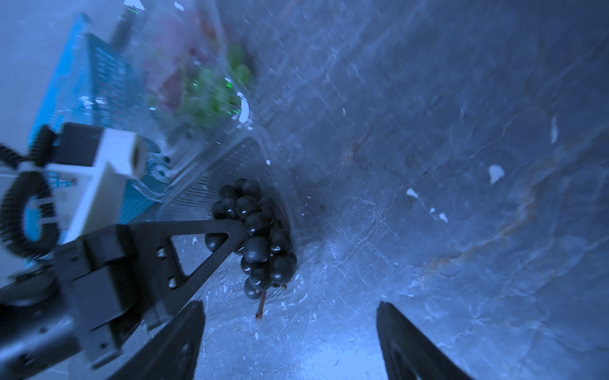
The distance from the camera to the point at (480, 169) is fourteen centimetres.
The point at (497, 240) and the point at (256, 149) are twenty-two centimetres apart.
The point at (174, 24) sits twenty-two centimetres from the camera.
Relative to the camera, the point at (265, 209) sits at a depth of nineteen centimetres.
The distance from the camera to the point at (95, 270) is twelve centimetres.
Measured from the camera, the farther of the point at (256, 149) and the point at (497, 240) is the point at (256, 149).
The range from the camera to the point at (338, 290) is nineteen centimetres.
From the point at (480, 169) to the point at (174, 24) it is twenty-nine centimetres.
